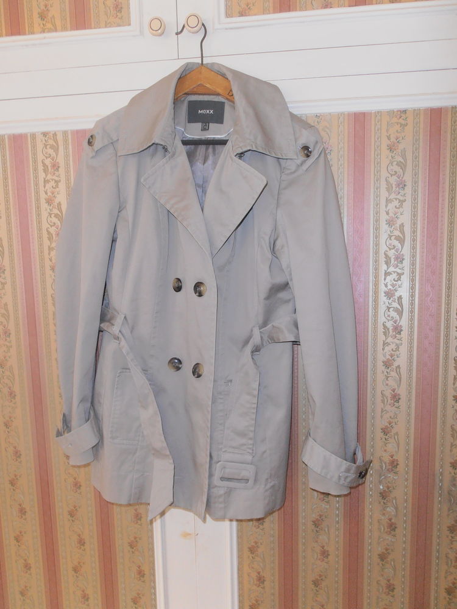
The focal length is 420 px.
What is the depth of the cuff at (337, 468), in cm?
79.6
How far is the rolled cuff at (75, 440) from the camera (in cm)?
85.3
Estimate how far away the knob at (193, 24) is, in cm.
76.4
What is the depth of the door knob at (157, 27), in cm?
77.2
